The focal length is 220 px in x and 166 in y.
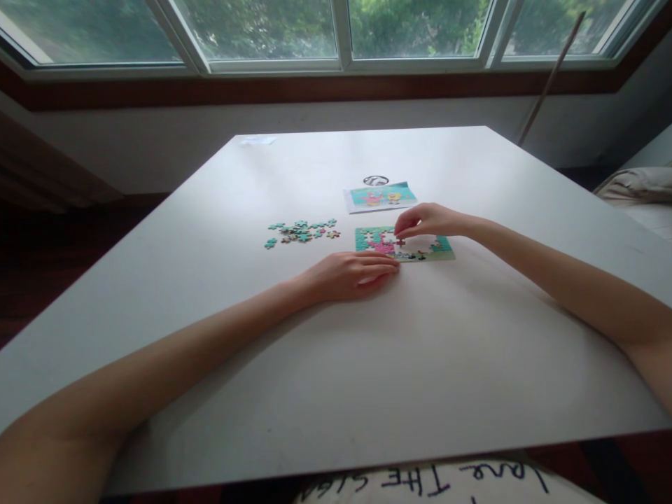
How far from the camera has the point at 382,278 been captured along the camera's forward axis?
0.28m

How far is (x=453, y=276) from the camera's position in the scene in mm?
281

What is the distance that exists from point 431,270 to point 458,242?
8.9 cm

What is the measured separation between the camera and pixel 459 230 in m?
0.25

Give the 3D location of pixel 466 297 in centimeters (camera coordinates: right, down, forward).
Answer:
(16.8, 7.9, 25.2)

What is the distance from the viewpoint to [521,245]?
0.695 feet

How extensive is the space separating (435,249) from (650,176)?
4.767 ft

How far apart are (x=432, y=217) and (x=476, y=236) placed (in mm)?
64

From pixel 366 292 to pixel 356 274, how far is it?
38 mm

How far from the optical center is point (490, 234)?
0.23m

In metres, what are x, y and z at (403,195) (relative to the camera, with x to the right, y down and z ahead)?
(0.146, -0.160, 0.436)

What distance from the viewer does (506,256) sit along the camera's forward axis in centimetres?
23.0

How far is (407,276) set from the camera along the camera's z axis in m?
0.29

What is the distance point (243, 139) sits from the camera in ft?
2.63

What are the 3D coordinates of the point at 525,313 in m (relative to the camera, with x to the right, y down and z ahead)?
(0.229, 0.100, 0.225)

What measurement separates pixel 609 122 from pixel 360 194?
7.797ft

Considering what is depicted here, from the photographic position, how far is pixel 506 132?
3.827 feet

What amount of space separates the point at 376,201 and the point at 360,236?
12.9cm
